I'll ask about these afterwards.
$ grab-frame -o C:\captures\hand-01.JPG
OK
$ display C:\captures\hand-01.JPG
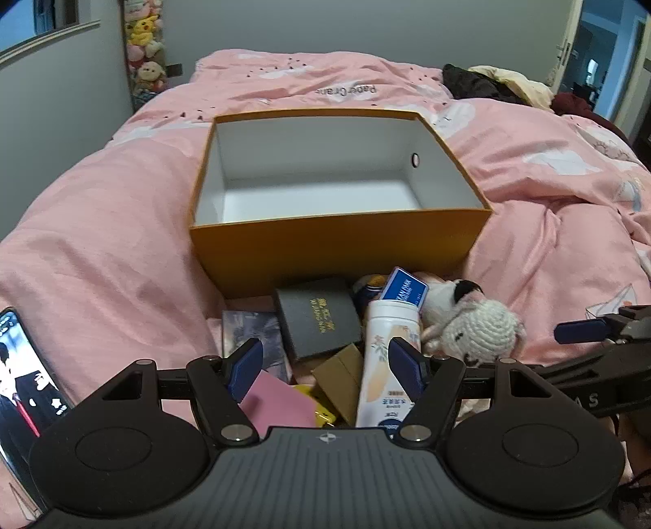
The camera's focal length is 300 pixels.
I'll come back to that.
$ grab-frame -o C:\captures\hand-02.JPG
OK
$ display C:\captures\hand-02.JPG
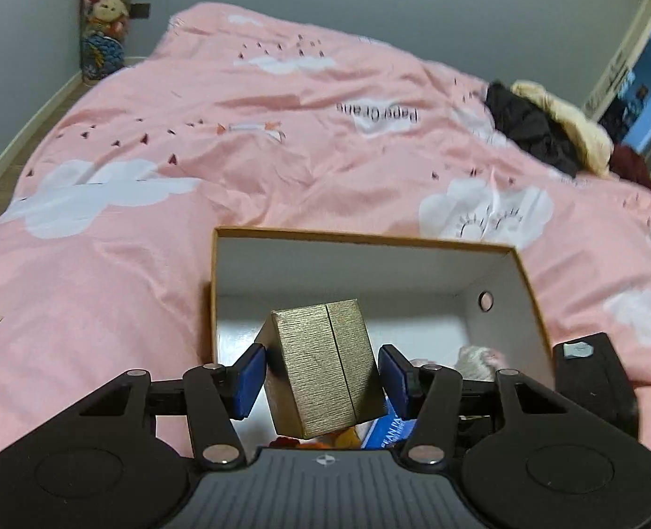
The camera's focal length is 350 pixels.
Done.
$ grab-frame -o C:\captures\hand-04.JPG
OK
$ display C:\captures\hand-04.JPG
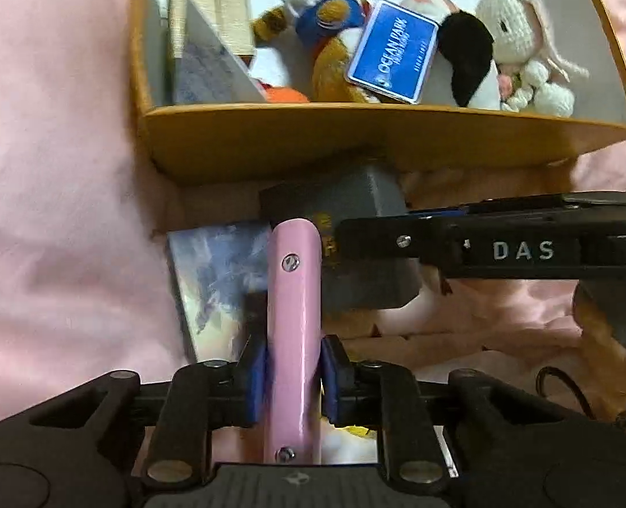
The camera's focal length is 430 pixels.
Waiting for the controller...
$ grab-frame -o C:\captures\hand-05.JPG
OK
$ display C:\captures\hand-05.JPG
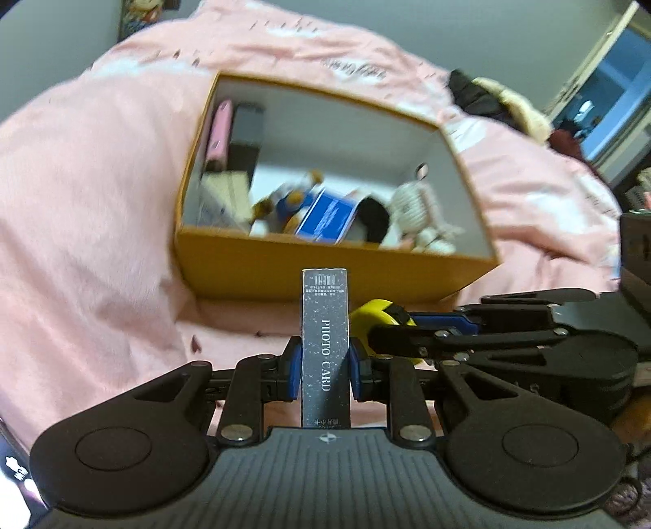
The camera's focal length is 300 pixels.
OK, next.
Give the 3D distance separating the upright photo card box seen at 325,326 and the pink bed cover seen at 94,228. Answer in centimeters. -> 14.1
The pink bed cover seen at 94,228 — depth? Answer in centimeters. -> 13.3
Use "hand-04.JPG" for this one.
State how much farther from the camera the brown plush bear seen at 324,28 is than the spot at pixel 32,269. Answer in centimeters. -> 10.4
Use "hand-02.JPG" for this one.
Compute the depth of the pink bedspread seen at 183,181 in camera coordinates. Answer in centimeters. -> 33.5
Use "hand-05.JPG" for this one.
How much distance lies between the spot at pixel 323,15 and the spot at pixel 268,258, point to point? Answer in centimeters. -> 194.3
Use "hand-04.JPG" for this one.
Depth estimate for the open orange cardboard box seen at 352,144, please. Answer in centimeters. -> 20.3
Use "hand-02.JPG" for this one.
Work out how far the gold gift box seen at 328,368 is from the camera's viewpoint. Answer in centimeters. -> 13.1
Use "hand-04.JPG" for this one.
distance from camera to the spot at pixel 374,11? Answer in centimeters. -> 20.5
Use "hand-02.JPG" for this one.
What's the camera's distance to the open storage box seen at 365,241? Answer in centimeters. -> 28.6
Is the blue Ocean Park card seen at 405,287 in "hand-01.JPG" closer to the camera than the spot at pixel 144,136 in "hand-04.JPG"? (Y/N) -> N
